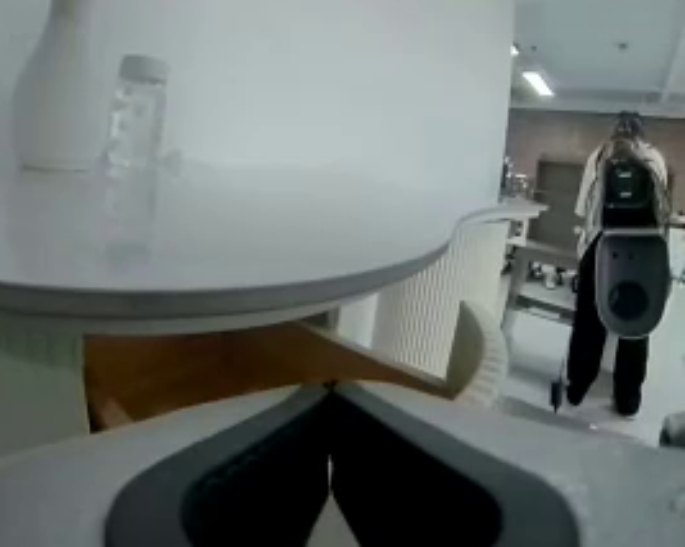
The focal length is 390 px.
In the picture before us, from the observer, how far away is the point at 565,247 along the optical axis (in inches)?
92.56

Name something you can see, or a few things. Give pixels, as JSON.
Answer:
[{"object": "clear bottle", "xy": [134, 127]}]

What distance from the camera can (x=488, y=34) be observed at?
5.577 feet

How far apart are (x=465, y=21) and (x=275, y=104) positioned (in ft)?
3.976

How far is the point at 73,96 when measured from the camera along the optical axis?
300 mm

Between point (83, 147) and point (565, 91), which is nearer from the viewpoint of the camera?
point (83, 147)

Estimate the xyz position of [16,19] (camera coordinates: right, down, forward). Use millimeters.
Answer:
(-489, -350, 384)

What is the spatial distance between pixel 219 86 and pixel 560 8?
151.66 inches

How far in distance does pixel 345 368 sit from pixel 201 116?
57.1 cm

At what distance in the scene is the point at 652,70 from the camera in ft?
12.684

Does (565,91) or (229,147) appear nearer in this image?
(229,147)

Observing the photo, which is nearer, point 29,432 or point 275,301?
point 275,301

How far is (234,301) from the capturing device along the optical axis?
0.386 feet

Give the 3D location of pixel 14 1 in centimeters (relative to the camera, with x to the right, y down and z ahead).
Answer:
(-49.1, -37.4, 36.9)

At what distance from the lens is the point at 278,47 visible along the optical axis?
0.771m

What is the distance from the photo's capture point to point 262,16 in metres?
0.712

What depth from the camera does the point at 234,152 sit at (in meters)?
0.771

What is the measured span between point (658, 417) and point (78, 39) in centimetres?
261.7
